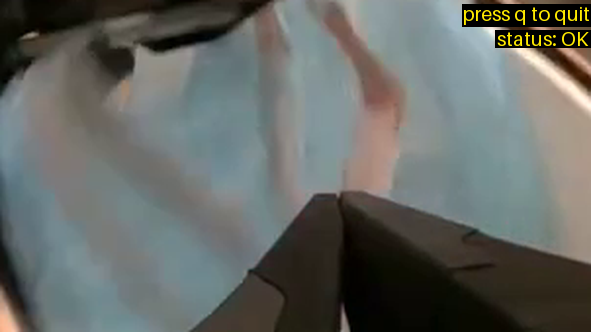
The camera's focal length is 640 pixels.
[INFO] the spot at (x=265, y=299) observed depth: 7.1 cm
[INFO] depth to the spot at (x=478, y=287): 6.2 cm
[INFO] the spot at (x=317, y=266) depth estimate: 7.9 cm
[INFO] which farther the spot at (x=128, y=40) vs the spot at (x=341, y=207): the spot at (x=128, y=40)
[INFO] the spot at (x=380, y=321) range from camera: 7.1 cm
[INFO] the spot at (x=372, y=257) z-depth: 8.6 cm
